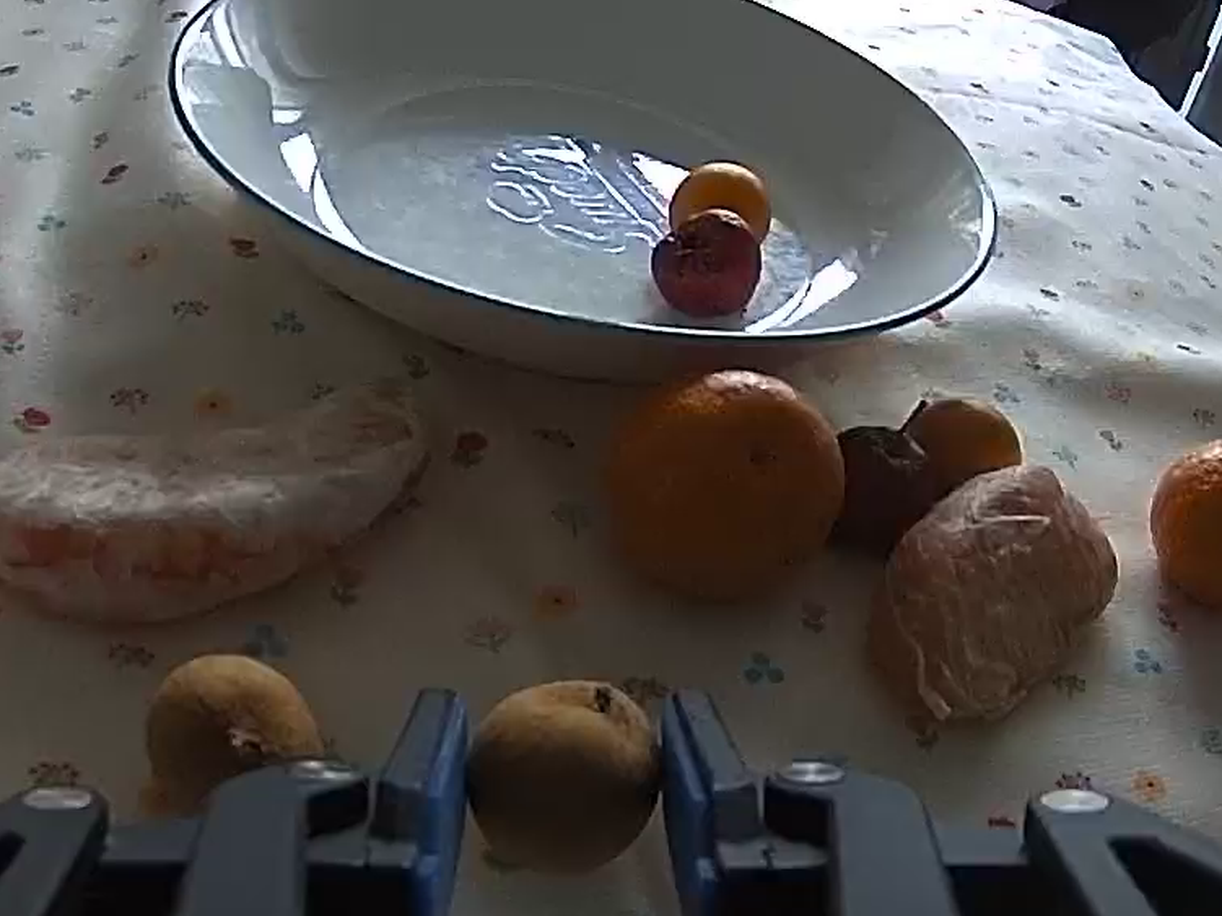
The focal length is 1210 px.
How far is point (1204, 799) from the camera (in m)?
0.20
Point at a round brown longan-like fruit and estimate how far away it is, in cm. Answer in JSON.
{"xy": [565, 775], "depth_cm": 12.4}
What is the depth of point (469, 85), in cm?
33.9
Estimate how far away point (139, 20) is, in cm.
35.4
